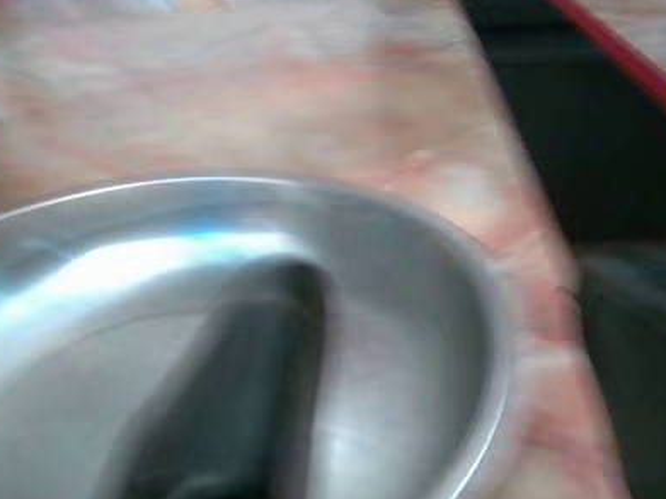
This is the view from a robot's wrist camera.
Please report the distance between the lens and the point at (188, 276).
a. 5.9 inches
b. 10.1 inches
b. 10.1 inches
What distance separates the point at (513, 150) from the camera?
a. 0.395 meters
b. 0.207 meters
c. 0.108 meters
a. 0.395 meters
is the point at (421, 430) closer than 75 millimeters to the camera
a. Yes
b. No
b. No
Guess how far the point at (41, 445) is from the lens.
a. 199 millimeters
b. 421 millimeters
a. 199 millimeters
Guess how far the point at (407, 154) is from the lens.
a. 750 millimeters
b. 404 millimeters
b. 404 millimeters
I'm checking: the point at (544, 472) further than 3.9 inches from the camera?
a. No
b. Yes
b. Yes
